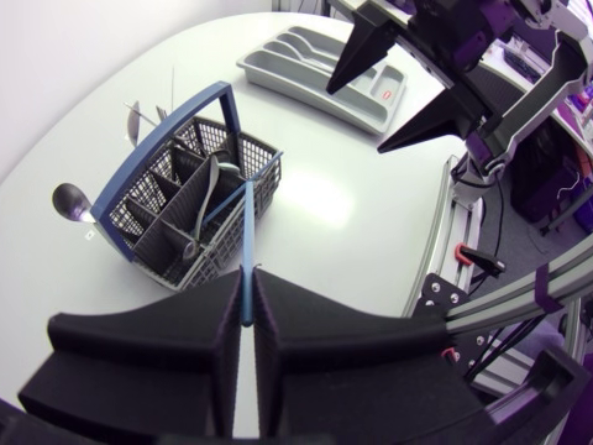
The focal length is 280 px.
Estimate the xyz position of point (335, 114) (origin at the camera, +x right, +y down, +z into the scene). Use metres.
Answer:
(0.086, -0.220, 0.547)

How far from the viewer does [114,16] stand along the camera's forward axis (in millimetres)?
487

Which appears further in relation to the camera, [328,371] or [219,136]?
[219,136]

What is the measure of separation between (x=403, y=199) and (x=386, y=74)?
38.3 cm

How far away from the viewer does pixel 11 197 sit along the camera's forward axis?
388 millimetres

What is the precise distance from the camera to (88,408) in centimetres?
2.5

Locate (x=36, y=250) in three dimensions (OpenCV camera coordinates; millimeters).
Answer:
(-479, 66, 355)

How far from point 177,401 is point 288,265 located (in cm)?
38.3

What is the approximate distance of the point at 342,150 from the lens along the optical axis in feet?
1.721

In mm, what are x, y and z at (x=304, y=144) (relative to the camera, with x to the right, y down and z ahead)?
(18, -149, 521)

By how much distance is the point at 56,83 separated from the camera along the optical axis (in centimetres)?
44.5

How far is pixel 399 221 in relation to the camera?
1.536 ft

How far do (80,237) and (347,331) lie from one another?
1.670 ft

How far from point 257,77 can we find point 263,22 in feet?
1.315

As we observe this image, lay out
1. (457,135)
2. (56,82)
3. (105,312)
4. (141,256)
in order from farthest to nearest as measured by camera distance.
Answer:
1. (56,82)
2. (105,312)
3. (141,256)
4. (457,135)

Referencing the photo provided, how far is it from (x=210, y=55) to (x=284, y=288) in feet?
2.539

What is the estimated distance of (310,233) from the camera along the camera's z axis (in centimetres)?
44.1

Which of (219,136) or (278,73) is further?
(278,73)

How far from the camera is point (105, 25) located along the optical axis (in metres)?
0.481

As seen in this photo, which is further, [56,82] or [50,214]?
[56,82]

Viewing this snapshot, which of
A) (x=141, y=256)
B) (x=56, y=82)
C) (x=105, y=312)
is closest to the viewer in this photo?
(x=141, y=256)

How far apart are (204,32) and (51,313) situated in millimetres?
880

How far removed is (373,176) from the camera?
0.505 m
